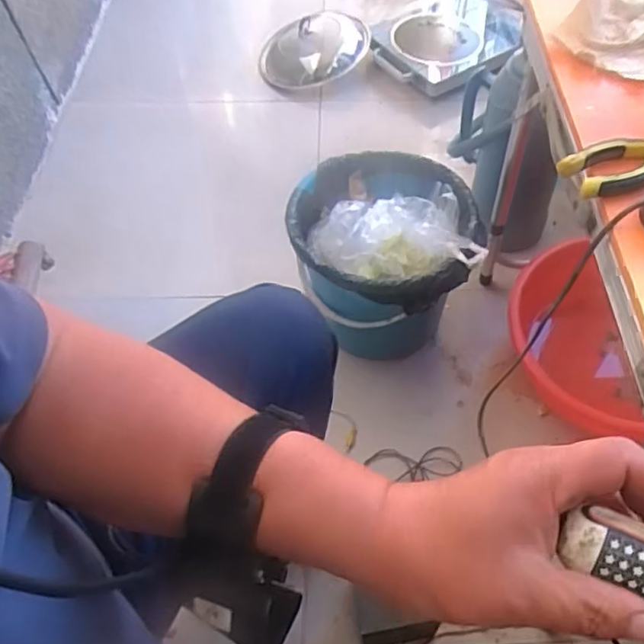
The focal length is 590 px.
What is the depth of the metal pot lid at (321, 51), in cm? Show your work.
Opposite edges: (260, 74), (368, 28)
Real size ≈ 30.2 cm
Size in the image = sqrt((368 - 260)^2 + (74 - 28)^2) = 117 px
Depth = focal length * real size / size in the image = 590 * 30.2 / 117 = 152.3 cm
